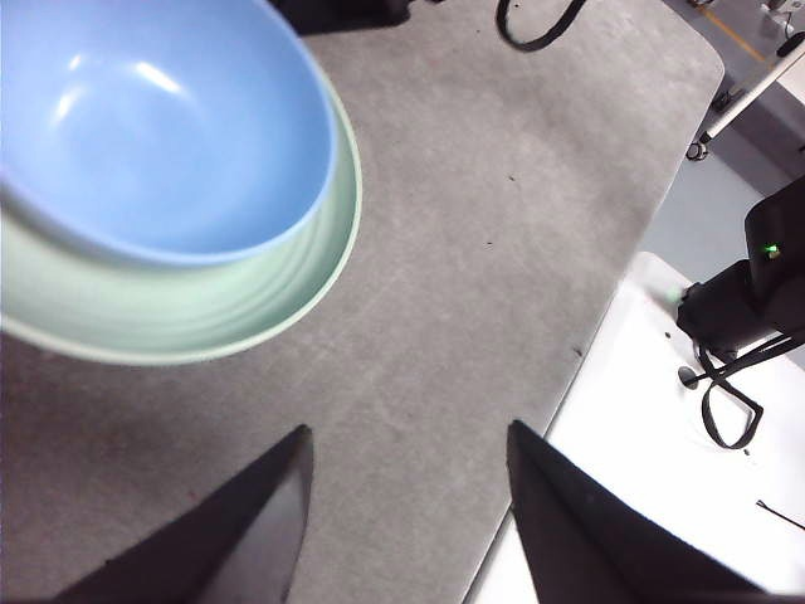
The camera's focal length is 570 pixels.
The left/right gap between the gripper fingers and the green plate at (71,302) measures 143 mm left.
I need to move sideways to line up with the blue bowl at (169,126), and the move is 118 mm left.
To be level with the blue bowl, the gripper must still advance 184 mm.
